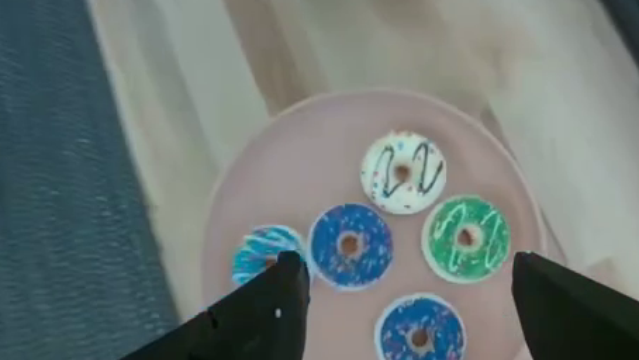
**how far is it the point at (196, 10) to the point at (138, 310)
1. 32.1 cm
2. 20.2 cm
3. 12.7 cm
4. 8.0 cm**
2.

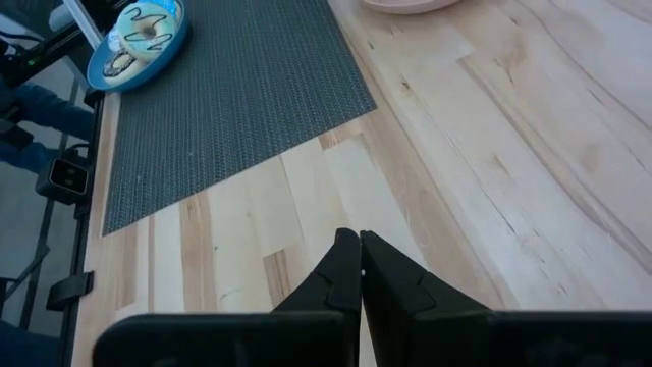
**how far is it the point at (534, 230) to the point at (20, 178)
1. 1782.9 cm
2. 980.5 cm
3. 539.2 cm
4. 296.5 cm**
4.

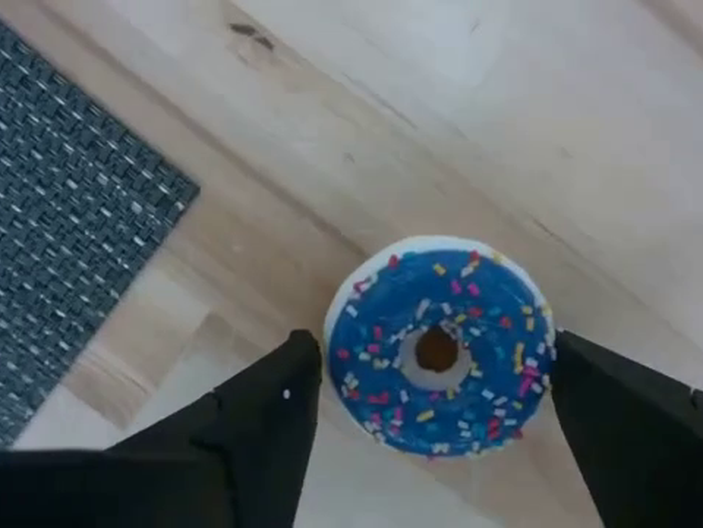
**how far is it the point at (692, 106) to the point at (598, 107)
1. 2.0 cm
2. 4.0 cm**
1.

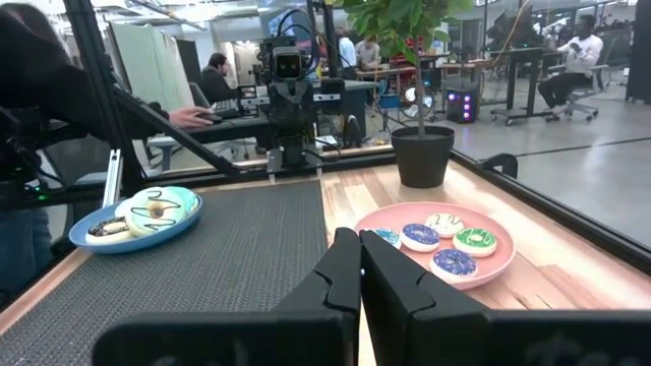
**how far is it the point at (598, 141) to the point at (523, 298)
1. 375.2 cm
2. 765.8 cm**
1.

